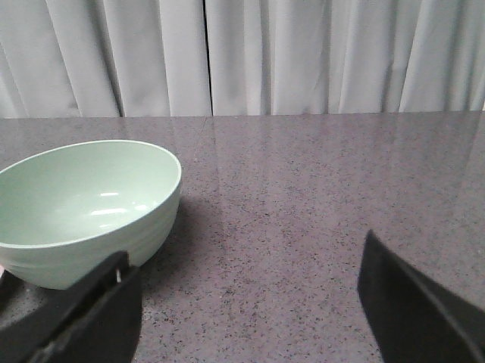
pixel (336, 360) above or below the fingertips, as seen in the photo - Below
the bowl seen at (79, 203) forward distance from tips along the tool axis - 31.7 centimetres
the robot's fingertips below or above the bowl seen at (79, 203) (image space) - Below
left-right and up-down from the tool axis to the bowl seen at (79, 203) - Left by 20.1 centimetres; down by 12.5 centimetres
